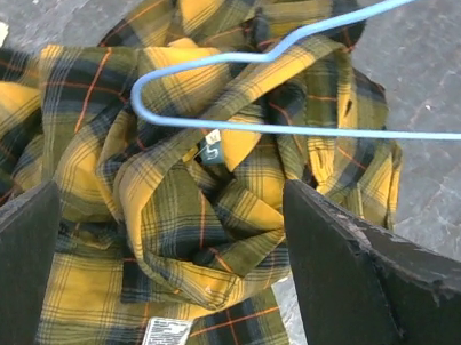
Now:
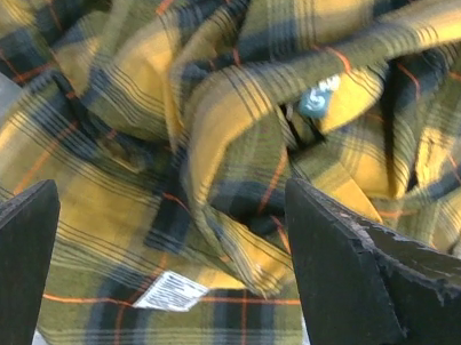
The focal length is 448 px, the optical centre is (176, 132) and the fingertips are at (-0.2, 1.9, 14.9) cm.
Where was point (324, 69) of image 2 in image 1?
[190, 139]
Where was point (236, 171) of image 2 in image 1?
[169, 224]
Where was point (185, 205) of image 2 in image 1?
[136, 262]
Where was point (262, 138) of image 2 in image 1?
[181, 193]
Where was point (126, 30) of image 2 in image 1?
[57, 149]
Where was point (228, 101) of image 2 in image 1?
[135, 181]
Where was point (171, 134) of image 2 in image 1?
[112, 213]
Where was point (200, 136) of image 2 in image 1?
[126, 210]
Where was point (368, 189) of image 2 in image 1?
[275, 202]
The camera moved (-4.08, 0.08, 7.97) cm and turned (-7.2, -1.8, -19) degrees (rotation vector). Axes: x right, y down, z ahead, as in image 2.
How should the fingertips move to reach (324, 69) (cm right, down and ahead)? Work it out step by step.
Same point in image 1: (190, 139)
Lens distortion: small
Without the rotation = (190, 139) rotated by (7.2, 1.8, 19) degrees = (210, 90)
Shift in x = 210 − 324 = -114 px
Pixels from centre = 210 − 176 = 34 px
Depth = (focal length × move right − pixels from centre × move ahead) / shift = (448 × (-4.08) − 34 × 7.97) / (-114) = (-1827.84 − 270.98) / (-114) = -2098.82 / (-114) = 18.4 cm
Right of the camera = (x − centre x) × depth / focal length = (324 − 176) × 18.4 / 448 = 6.1 cm
Down from the camera = (y − centre y) × depth / focal length = (69 − 132) × 18.4 / 448 = -2.6 cm
From the fingertips = (right, down, depth) − fingertips = (6.1, -2.6, 18.4) − (-0.2, 1.9, 14.9) = (6.3, -4.5, 3.5) cm
Between the fingers? no
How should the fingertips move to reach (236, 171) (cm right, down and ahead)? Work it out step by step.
Same point in image 1: (169, 224)
Lens distortion: small
Without the rotation = (169, 224) rotated by (7.2, 1.8, 19) degrees = (163, 163)
Shift in x = 163 − 236 = -73 px
Pixels from centre = 163 − 176 = -13 px
Depth = (focal length × move right − pixels from centre × move ahead) / shift = (448 × (-4.08) − (-13) × 7.97) / (-73) = (-1827.84 − (-103.61)) / (-73) = -1724.23 / (-73) = 23.6 cm
Right of the camera = (x − centre x) × depth / focal length = (236 − 176) × 23.6 / 448 = 3.2 cm
Down from the camera = (y − centre y) × depth / focal length = (171 − 132) × 23.6 / 448 = 2.1 cm
From the fingertips = (right, down, depth) − fingertips = (3.2, 2.1, 23.6) − (-0.2, 1.9, 14.9) = (3.4, 0.2, 8.7) cm
Between the fingers? no
